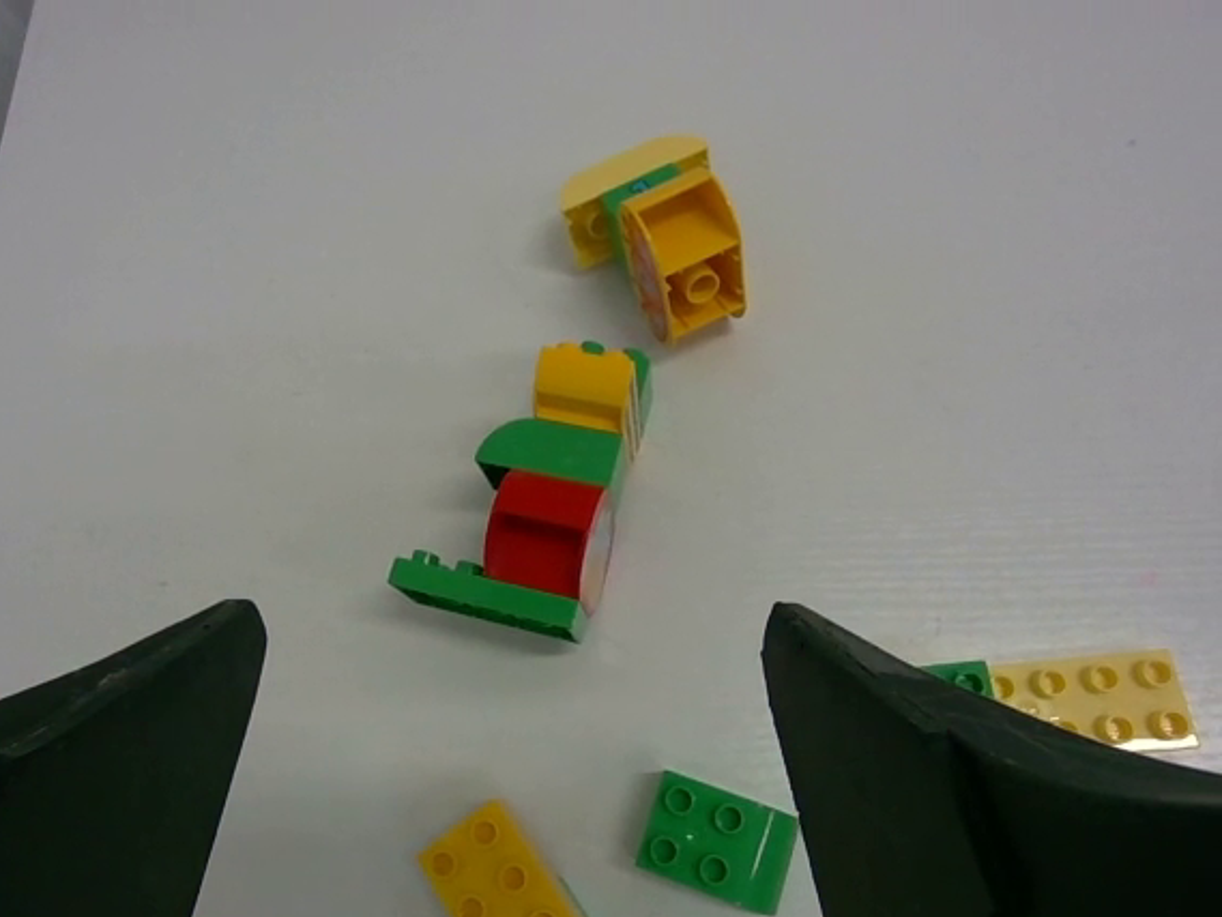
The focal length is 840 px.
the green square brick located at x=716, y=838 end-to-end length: 4.6 cm.
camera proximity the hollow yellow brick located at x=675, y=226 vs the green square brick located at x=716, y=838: The green square brick.
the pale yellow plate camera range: 26.7 cm.
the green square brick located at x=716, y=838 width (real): 3.2 cm.
